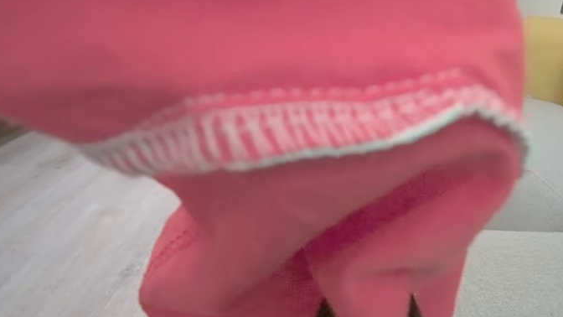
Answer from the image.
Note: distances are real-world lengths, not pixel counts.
| measured distance the spot at (129, 303) to the spot at (126, 187) | 647 millimeters |
| estimated 3D distance, the spot at (517, 301) to the spot at (92, 313) | 882 millimeters |
| measured depth of the spot at (517, 301) | 386 millimeters |
| nearer item, the spot at (92, 313) vs the spot at (126, 187) | The spot at (92, 313) |
